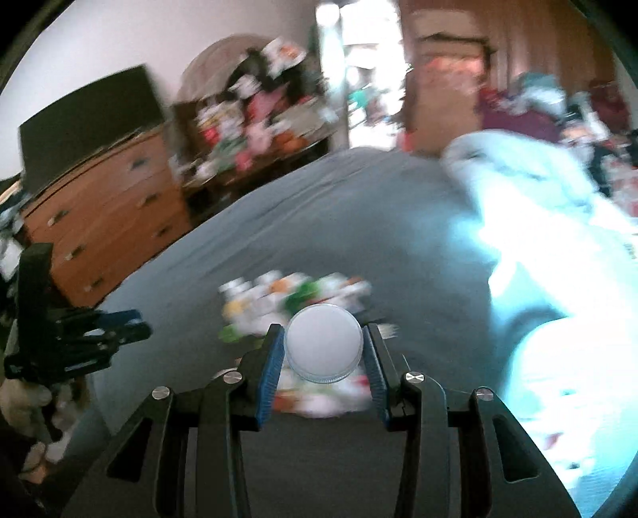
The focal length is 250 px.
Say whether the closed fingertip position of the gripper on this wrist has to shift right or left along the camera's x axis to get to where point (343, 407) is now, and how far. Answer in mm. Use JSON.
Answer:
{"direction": "right", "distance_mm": 27}

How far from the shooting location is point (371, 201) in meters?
0.68

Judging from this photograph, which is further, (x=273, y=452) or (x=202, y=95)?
(x=202, y=95)

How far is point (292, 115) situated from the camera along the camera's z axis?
149.0cm

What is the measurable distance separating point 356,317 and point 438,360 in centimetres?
14.5

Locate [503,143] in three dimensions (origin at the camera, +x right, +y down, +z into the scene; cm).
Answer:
(62.8, -42.6, 57.6)

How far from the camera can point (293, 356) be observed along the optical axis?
0.11 m

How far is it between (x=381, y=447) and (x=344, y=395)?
0.268ft

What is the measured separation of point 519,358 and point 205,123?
5.551 ft

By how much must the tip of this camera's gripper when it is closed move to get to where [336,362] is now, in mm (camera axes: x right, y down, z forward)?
(7, 6, -23)

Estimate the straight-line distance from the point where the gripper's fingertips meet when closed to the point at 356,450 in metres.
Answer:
0.20

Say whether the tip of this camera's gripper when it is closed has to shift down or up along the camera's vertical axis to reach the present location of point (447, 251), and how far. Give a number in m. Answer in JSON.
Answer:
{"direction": "up", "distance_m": 0.075}

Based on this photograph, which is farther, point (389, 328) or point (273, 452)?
point (389, 328)

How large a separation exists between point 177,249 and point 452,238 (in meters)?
0.68

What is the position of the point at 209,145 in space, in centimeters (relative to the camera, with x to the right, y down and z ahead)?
(-66.8, -75.0, 125.4)

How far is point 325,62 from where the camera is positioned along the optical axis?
159.3 centimetres

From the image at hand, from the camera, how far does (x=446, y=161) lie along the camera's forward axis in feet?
2.49

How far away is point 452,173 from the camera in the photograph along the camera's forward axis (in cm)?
73.6

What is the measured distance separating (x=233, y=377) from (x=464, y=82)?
5.728 feet

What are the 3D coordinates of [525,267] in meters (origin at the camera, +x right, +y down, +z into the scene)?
(0.497, -0.001, 0.434)

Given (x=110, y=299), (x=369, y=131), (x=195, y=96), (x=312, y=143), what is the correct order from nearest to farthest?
(x=110, y=299) < (x=195, y=96) < (x=312, y=143) < (x=369, y=131)

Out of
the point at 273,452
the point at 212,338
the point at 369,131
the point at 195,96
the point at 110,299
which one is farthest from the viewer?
the point at 369,131

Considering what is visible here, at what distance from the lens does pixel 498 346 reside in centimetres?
30.7

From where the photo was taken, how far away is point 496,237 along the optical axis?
0.53 m

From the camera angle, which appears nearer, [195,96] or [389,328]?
[389,328]

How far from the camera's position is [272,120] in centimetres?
144.8

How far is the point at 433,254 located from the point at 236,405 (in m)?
0.51
